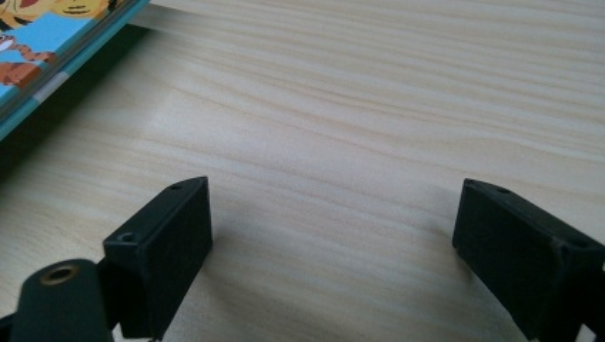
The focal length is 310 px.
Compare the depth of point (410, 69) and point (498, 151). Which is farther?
point (410, 69)

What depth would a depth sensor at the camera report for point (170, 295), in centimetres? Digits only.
6.5

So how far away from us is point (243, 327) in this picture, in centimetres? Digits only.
8.9

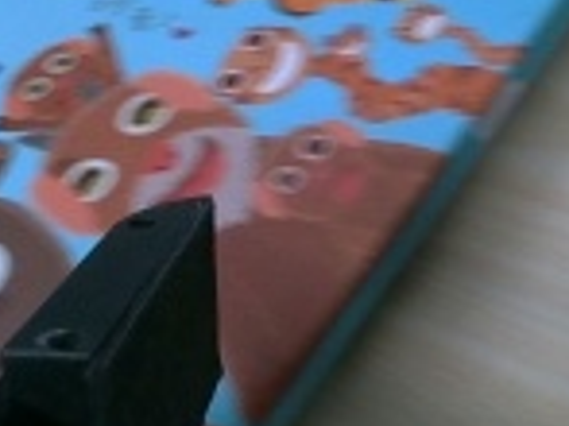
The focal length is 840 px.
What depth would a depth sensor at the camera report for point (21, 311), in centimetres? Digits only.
12.8

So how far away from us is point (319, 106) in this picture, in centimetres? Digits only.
13.6

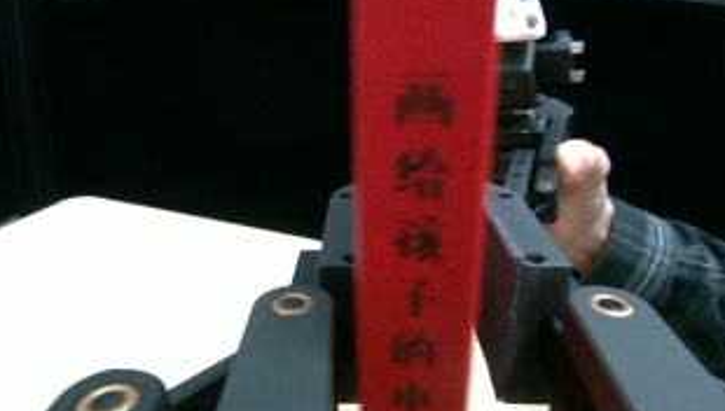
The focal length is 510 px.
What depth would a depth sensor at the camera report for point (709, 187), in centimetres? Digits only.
111.4

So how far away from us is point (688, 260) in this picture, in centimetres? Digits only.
38.7

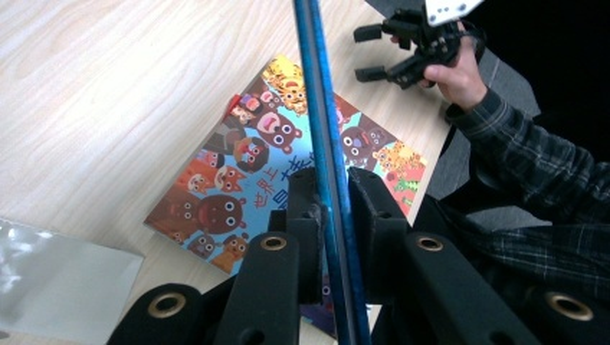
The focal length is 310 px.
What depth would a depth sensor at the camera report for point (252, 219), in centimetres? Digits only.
33.7

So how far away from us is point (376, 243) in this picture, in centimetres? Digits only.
7.8

